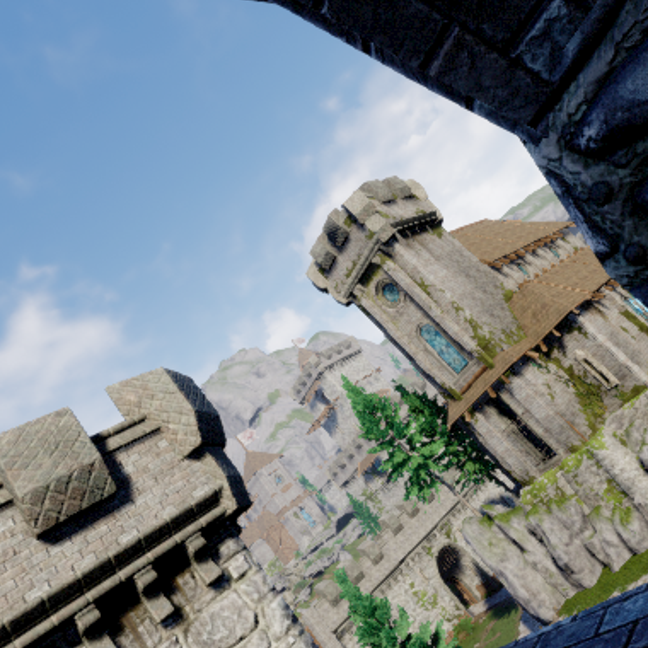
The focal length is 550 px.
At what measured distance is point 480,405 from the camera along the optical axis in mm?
32835

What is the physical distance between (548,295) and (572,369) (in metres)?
4.53

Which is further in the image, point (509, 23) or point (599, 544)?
point (599, 544)

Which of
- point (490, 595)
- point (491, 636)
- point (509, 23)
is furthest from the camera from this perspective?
point (490, 595)

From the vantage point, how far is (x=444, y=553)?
58.5m

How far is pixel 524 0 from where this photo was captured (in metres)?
1.30

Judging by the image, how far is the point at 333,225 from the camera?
35.8 meters

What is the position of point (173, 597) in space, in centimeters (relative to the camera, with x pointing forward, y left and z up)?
(948, 258, -470)

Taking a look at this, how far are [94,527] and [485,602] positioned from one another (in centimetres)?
5504

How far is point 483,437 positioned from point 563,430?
5.17 metres

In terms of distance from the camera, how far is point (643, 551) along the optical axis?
87.1 ft

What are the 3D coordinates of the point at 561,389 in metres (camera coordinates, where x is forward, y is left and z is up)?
(30.94, -13.63, -3.73)

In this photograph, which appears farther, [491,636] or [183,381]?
[491,636]

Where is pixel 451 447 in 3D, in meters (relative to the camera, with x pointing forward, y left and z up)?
(39.91, -9.37, -9.04)

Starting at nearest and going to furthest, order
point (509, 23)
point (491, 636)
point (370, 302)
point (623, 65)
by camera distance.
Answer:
point (623, 65)
point (509, 23)
point (370, 302)
point (491, 636)

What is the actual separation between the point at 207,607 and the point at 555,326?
27018 millimetres

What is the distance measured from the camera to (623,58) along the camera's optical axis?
1228mm

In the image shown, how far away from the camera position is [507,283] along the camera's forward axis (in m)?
36.5

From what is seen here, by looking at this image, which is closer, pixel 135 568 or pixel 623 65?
pixel 623 65

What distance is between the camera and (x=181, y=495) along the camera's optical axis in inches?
402

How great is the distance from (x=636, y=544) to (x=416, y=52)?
31.5 metres

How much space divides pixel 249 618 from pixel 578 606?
963 inches

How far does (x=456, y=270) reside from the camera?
1380 inches
